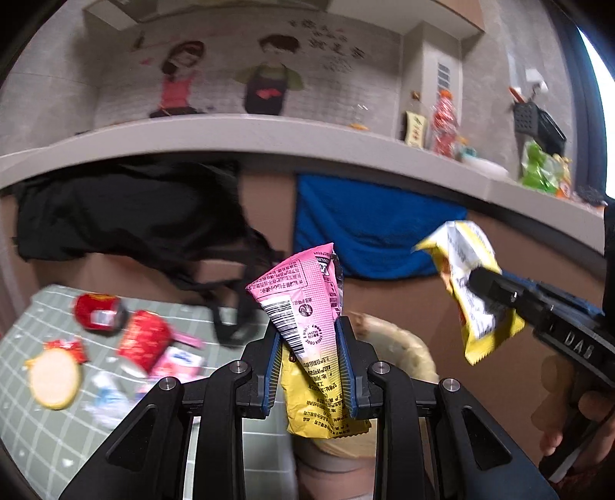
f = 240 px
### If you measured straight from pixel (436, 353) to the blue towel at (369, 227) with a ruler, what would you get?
The actual distance between pixel (436, 353) and the blue towel at (369, 227) is close to 0.418 m.

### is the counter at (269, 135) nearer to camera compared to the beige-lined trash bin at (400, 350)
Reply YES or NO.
YES

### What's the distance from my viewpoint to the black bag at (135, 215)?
The distance from the camera to the black bag at (135, 215) comes out to 0.295 m.

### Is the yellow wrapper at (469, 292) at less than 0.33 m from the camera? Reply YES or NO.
YES

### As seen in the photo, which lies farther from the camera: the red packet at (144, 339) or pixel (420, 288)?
Of the two, the red packet at (144, 339) and pixel (420, 288), the farther is pixel (420, 288).

